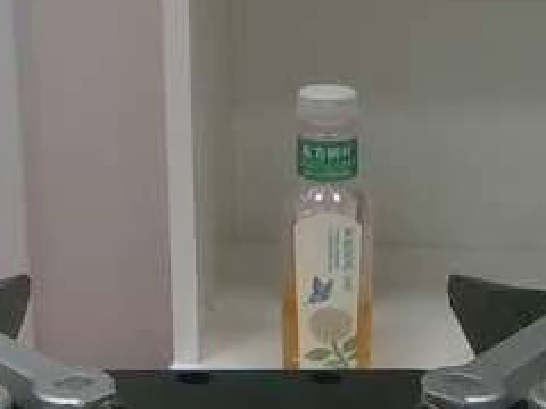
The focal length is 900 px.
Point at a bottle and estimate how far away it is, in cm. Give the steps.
Pixel: (331, 255)
Endpoints: (292, 226), (369, 226)
Size in the image = 369 - 292 = 77 px
Actual size: about 5.0 cm
Distance = focal length * actual size / size in the image = 900 * 5.0 / 77 = 58.4 cm
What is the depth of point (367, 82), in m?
0.826
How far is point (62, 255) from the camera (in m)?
0.927
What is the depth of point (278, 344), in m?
0.674
